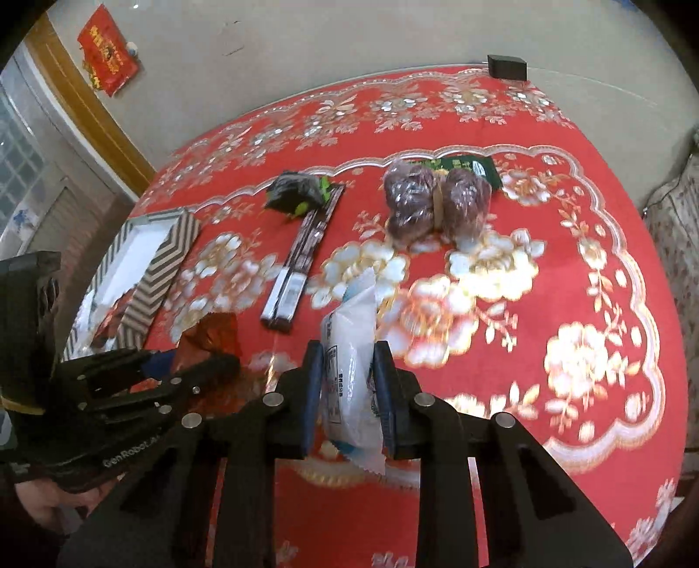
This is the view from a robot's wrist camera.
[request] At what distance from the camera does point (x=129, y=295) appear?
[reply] 0.237 m.
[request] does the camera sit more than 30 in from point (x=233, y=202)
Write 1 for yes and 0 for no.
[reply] 0
